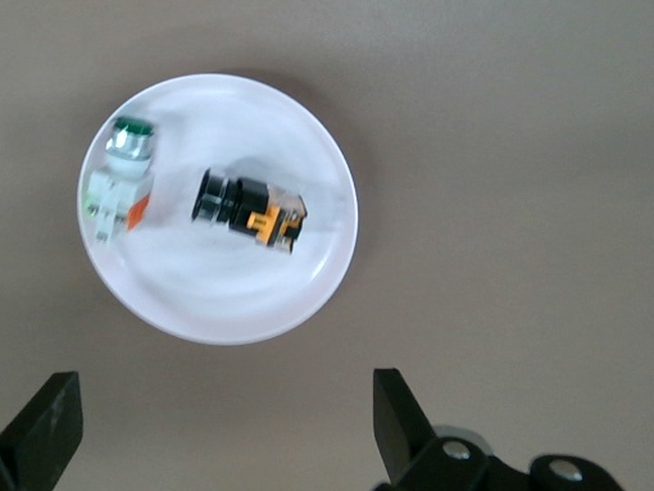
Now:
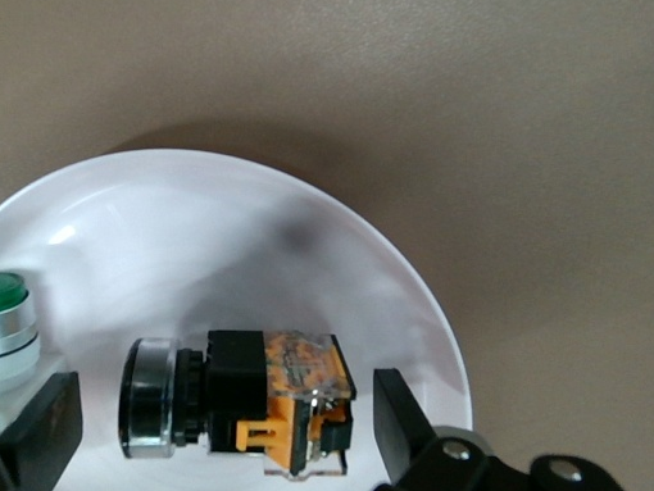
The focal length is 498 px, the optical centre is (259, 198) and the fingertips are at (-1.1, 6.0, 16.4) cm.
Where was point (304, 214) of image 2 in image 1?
[302, 129]
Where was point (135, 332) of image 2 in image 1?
[198, 171]
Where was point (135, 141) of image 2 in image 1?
[225, 70]
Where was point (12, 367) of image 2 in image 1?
[137, 166]
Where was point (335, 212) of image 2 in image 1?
[318, 131]
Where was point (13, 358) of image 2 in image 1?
[139, 162]
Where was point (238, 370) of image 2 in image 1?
[256, 191]
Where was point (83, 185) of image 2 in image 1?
[194, 86]
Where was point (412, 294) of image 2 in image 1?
[344, 184]
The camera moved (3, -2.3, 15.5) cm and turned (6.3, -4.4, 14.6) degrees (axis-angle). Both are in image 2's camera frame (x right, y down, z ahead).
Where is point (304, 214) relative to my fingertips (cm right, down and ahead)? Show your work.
Same point in image 1: (302, 129)
Lens distortion: small
Corrected for the turn = (302, 129) rotated by (-6.3, 4.4, -14.6) degrees = (328, 170)
Disparity in y = 170 - 214 = -44 px
Pixels from centre = 170 - 198 = -28 px
Depth = (focal length * move down - pixels from centre * move ahead) / disparity = (498 * (-2.3) - (-28) * 15.5) / (-44) = (-1145.4 - (-434)) / (-44) = -711.4 / (-44) = 16.2 cm
Right of the camera = (x - centre x) * depth / focal length = (304 - 259) * 16.2 / 498 = 1.5 cm
Down from the camera = (y - centre y) * depth / focal length = (214 - 198) * 16.2 / 498 = 0.5 cm
From the fingertips = (right, down, depth) - fingertips = (1.5, 0.5, 16.2) - (-1.1, 6.0, 16.4) = (2.6, -5.5, -0.2) cm
Between the fingers? no
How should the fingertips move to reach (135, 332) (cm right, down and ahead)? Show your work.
Same point in image 1: (198, 171)
Lens distortion: small
Corrected for the turn = (198, 171) rotated by (-6.3, 4.4, -14.6) degrees = (238, 237)
Disparity in x = 238 - 135 = 103 px
Pixels from centre = 238 - 259 = -21 px
Depth = (focal length * move right - pixels from centre * move ahead) / disparity = (498 * 3 - (-21) * 15.5) / 103 = (1494 - (-325.5)) / 103 = 1819.5 / 103 = 17.7 cm
Right of the camera = (x - centre x) * depth / focal length = (135 - 259) * 17.7 / 498 = -4.4 cm
Down from the camera = (y - centre y) * depth / focal length = (332 - 198) * 17.7 / 498 = 4.8 cm
From the fingertips = (right, down, depth) - fingertips = (-4.4, 4.8, 17.7) - (-1.1, 6.0, 16.4) = (-3.3, -1.2, 1.3) cm
Between the fingers? maybe
